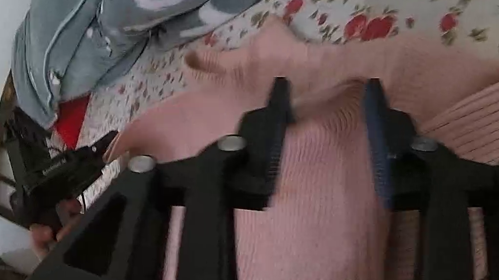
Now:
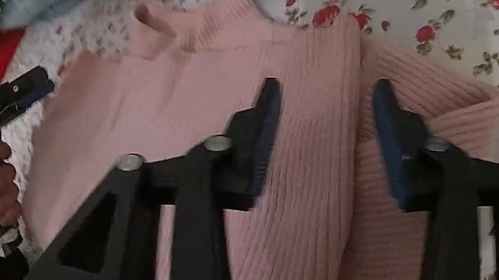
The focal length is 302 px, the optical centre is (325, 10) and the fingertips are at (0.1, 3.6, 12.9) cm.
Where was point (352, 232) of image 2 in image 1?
[395, 229]
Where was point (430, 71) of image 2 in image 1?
[451, 60]
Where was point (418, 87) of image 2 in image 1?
[440, 78]
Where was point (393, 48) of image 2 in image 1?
[419, 44]
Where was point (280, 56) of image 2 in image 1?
[317, 73]
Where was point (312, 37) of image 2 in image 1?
[344, 49]
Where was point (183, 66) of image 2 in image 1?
[235, 100]
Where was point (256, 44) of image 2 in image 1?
[296, 66]
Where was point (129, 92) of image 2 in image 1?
[192, 135]
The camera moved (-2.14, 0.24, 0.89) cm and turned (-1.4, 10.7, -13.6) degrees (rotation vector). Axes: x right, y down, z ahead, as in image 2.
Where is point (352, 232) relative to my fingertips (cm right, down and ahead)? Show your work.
Match in image 1: (395, 229)
Lens distortion: large, but it has little effect on this depth
With the camera's turn undone = (395, 229) rotated by (1.4, -10.7, 13.6) degrees = (287, 219)
Parallax in x = 287 − 352 = -65 px
Pixels from centre = 287 − 325 = -38 px
Depth = (focal length × move right − pixels from centre × move ahead) / parallax = (302 × (-2.14) − (-38) × 0.89) / (-65) = (-646.28 − (-33.82)) / (-65) = -612.46 / (-65) = 9.4 cm
Right of the camera ≈ 1.1 cm
Down from the camera ≈ 8.7 cm
From the fingertips = (right, down, depth) − fingertips = (1.1, 8.7, 9.4) − (0.1, 3.6, 12.9) = (1.0, 5.1, -3.5) cm
Would closing now pinch that exact spot? no
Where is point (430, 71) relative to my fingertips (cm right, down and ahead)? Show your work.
Match in image 1: (451, 60)
Lens distortion: small
With the camera's turn undone = (451, 60) rotated by (1.4, -10.7, 13.6) degrees = (376, 70)
Parallax in x = 376 − 430 = -54 px
Pixels from centre = 376 − 325 = 51 px
Depth = (focal length × move right − pixels from centre × move ahead) / parallax = (302 × (-2.14) − 51 × 0.89) / (-54) = (-646.28 − 45.39) / (-54) = -691.67 / (-54) = 12.8 cm
Right of the camera ≈ 4.8 cm
Down from the camera ≈ 2.7 cm
From the fingertips = (right, down, depth) − fingertips = (4.8, 2.7, 12.8) − (0.1, 3.6, 12.9) = (4.7, -0.9, -0.1) cm
Would closing now pinch that exact spot? maybe
